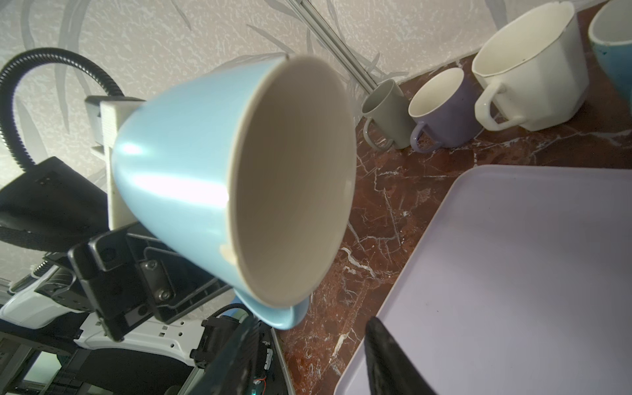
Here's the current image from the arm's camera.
Current distance from fingertips to the handle at (x=494, y=88)? No need to be exact. Tell me briefly. Answer: roughly 12 inches
How far away does the light-blue mug at (x=233, y=155) sit from the point where this was shot? No need to be exact. Tell me briefly. Answer: Estimated at 2 inches.
